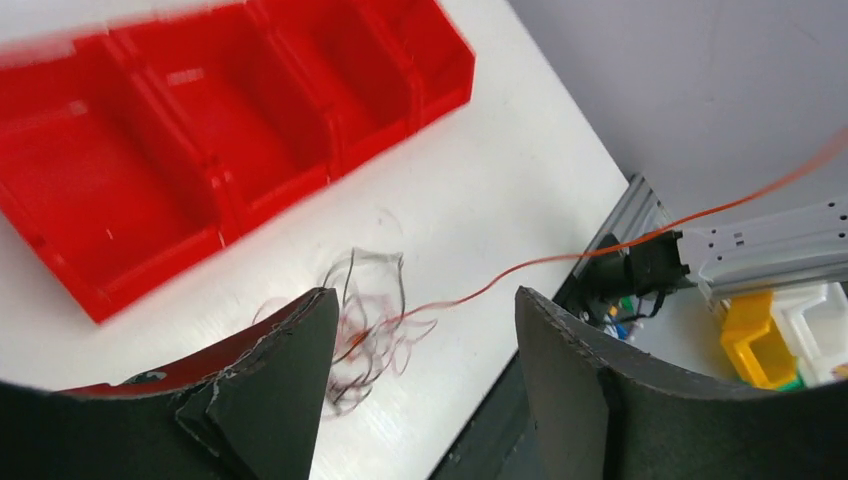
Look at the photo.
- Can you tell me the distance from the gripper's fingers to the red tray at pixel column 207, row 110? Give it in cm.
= 37
